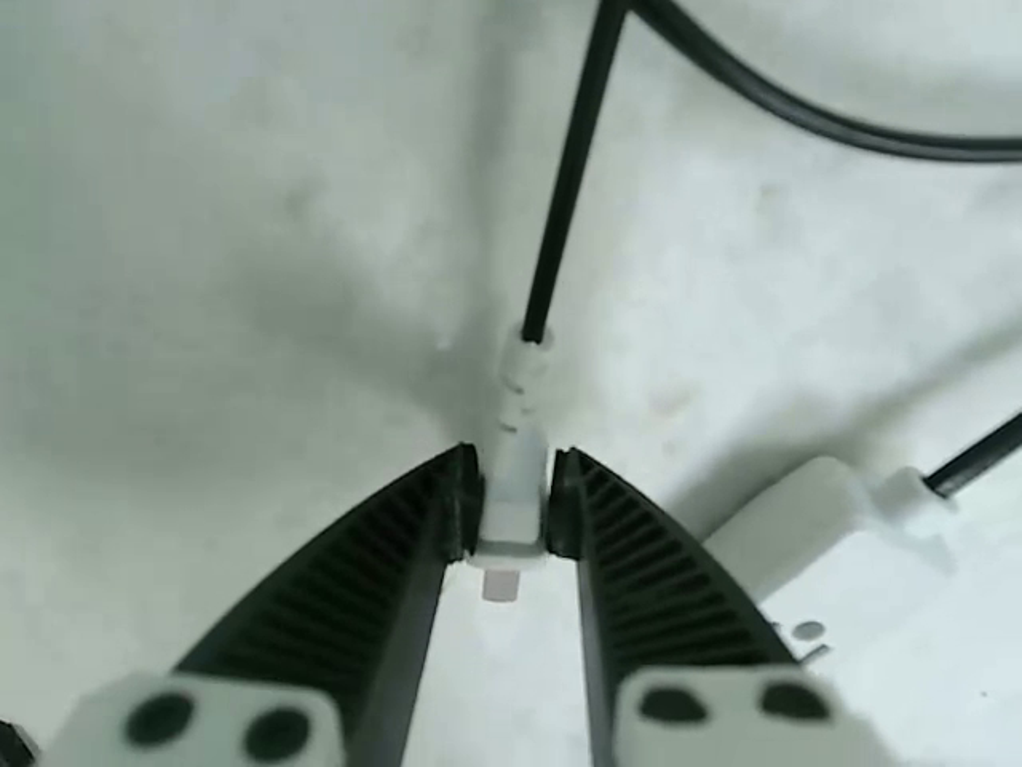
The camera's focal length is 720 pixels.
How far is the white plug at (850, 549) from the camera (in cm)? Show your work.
Physical span ≈ 3.1 cm
Edge pixels: (787, 475), (904, 614)
Apparent span = √((904 - 787)² + (614 - 475)²) = 182 px
Depth = focal length × physical span / apparent span = 720 × 3.1 / 182 = 12.3 cm
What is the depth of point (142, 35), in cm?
9.1
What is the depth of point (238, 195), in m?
0.104
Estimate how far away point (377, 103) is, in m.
0.096
